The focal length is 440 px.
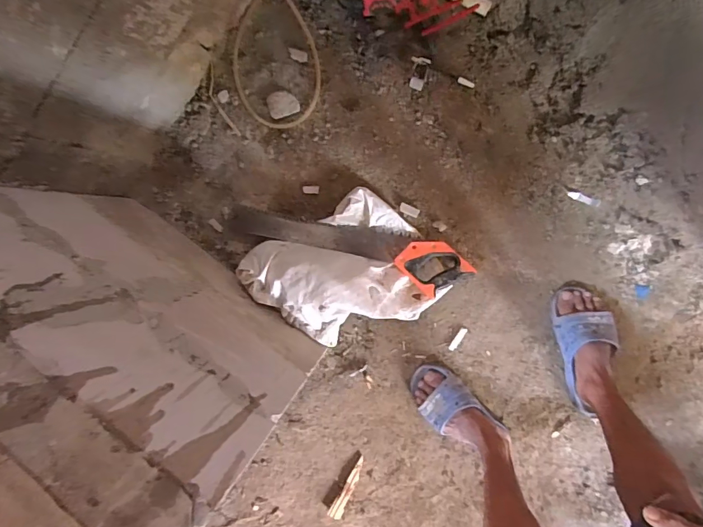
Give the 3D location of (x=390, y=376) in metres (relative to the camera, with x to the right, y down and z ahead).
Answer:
(0.094, 0.271, 1.053)

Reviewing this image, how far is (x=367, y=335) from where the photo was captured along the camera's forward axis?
1.05 m

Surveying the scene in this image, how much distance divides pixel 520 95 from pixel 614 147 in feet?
0.74

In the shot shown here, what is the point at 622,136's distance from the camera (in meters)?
0.93

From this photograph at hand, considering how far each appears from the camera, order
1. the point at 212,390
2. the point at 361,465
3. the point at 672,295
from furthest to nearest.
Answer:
the point at 361,465, the point at 672,295, the point at 212,390

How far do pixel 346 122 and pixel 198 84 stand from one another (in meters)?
0.36

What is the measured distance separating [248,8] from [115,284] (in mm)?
703

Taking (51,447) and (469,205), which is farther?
(469,205)

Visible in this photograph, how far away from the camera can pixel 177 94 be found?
1.01m

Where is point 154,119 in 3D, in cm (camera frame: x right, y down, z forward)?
(-45.1, -33.0, 100.9)

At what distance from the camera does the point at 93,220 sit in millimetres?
845

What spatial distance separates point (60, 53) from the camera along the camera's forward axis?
0.70 meters

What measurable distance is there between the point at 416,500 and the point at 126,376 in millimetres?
827

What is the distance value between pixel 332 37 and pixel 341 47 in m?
0.03

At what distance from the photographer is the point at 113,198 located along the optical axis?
104.1 cm

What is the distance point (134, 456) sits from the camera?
452mm

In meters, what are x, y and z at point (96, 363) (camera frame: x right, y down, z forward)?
(-0.302, 0.119, 0.522)

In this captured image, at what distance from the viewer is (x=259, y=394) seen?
0.69m

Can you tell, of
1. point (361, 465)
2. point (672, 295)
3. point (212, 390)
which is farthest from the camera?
point (361, 465)

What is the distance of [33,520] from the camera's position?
0.33 m

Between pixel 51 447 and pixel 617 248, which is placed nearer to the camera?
pixel 51 447

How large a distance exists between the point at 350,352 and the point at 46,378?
0.68 metres
